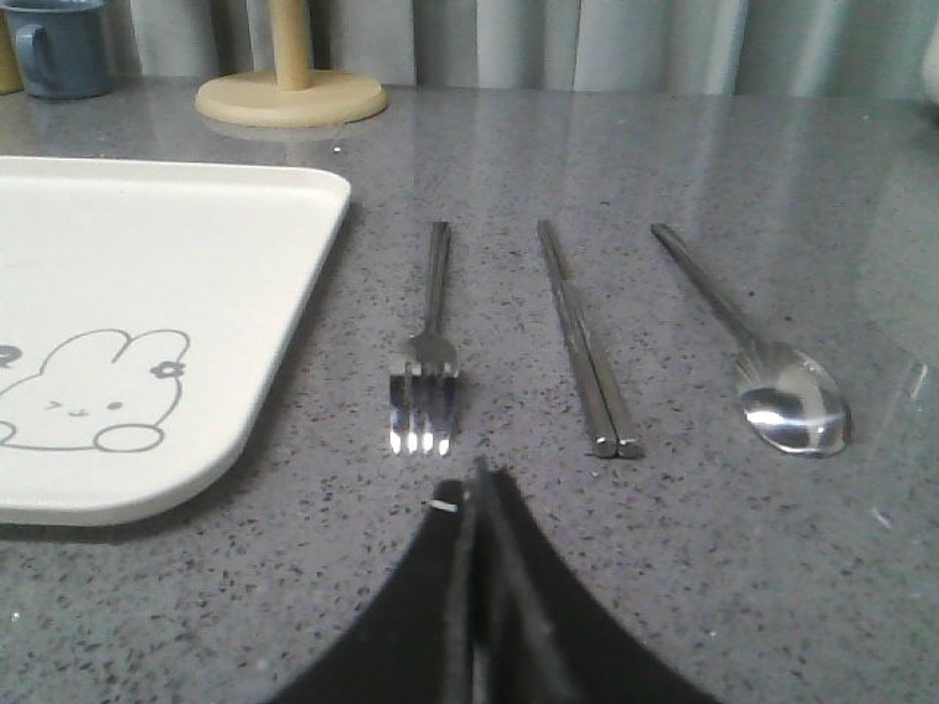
From the TCP, which is closer: the white plate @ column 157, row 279 or the fork @ column 421, row 385?

fork

The spoon, left or right of the fingertips, and how much? Answer in cm.

right: 11.0

Along the tool's pointing axis, how far past the tip is the spoon? Answer in cm. Number only.

13.0

